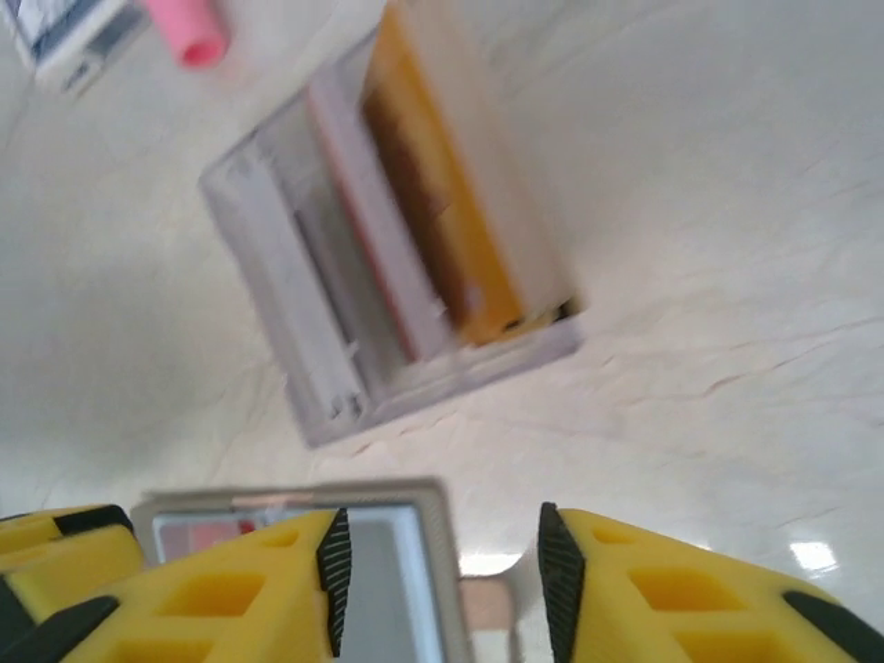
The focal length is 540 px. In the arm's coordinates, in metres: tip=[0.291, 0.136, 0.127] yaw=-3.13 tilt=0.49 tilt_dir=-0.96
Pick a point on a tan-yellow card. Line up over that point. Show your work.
Tan-yellow card: pixel (434, 207)
Going straight down, the gripper lands at: (532, 406)
Gap right in the image ~ -0.020 m
Gap up in the image ~ 0.066 m
Image right, in the arm's axes = (cos(yaw), sin(yaw)) = (cos(-3.13), sin(-3.13)) = (-1.000, -0.012)
Image up, in the arm's axes = (-sin(yaw), cos(yaw)) = (0.012, -1.000)
Move = gap right * image right + gap up * image up = -0.020 * (-1.000, -0.012) + 0.066 * (0.012, -1.000) = (0.021, -0.066) m
New position = tip + move = (0.291, 0.136) + (0.021, -0.066) = (0.312, 0.070) m
Distance to move = sqrt(0.021**2 + (-0.066)**2) = 0.069 m
Lined up before moving (within 0.02 m)? 0.069 >= 0.02, so no
